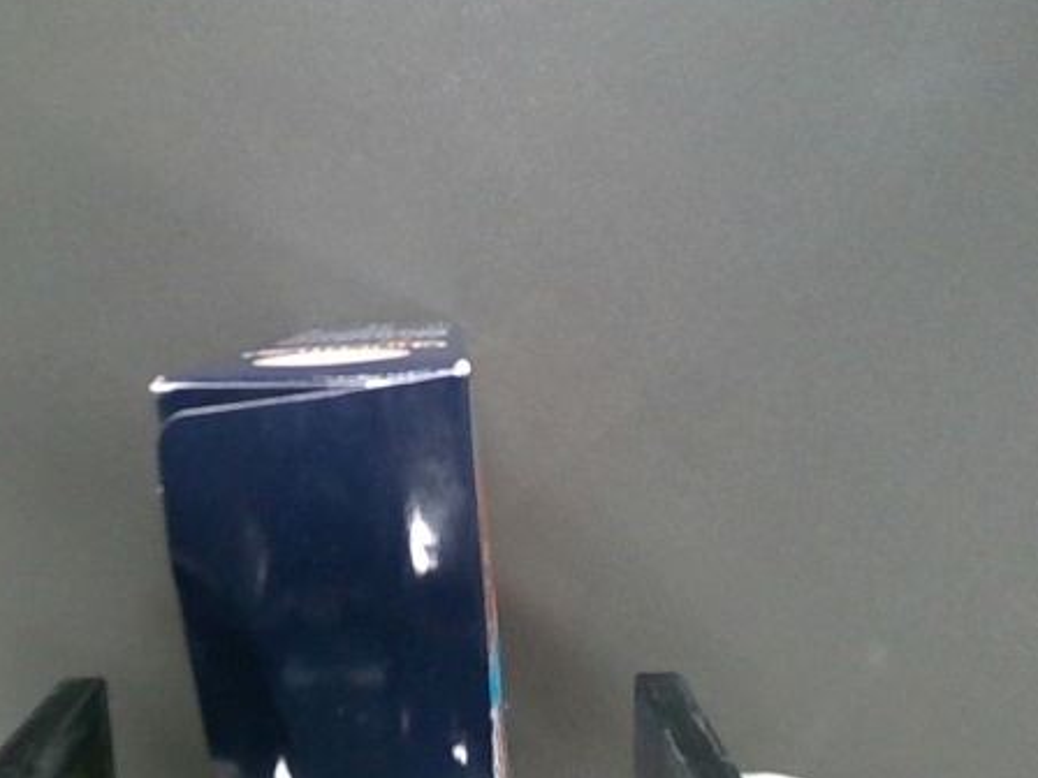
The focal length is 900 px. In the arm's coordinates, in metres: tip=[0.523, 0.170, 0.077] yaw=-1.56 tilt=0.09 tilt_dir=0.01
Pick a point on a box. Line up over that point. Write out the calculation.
Box: at (332, 586)
Where the gripper would land: (363, 674)
Offset right in the image ≈ -0.001 m
Offset up in the image ≈ 0.029 m
Image right, in the arm's axes = (cos(yaw), sin(yaw)) = (cos(-1.56), sin(-1.56)) = (0.011, -1.000)
Image up, in the arm's axes = (-sin(yaw), cos(yaw)) = (1.000, 0.011)
Move = offset right * image right + offset up * image up = -0.001 * (0.011, -1.000) + 0.029 * (1.000, 0.011) = (0.029, 0.001) m
Target = tip + move = (0.523, 0.170) + (0.029, 0.001) = (0.552, 0.171) m
Length of the move = sqrt(0.029^2 + 0.001^2) = 0.029 m
Lined up to begin with (within 0.02 m)? 0.029 >= 0.02, so no
